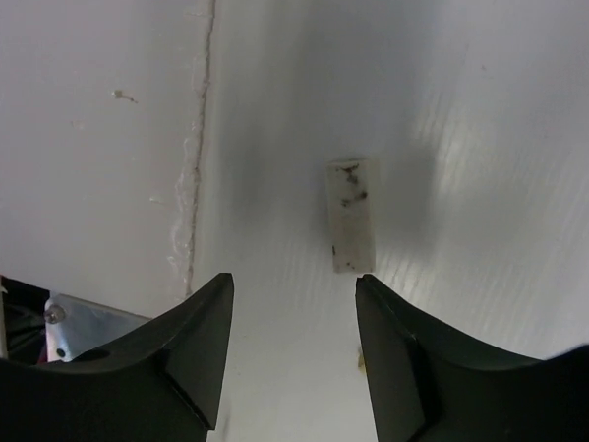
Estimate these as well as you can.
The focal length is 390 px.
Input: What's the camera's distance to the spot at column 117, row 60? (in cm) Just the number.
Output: 19.2
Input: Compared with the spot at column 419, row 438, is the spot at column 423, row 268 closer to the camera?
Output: No
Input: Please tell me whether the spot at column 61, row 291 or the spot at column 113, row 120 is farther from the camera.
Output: spot at column 61, row 291
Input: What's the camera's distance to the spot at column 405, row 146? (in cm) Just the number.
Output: 17.5
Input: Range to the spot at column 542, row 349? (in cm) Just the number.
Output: 18.3
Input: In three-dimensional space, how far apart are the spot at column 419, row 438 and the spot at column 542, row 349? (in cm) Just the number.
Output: 14.7
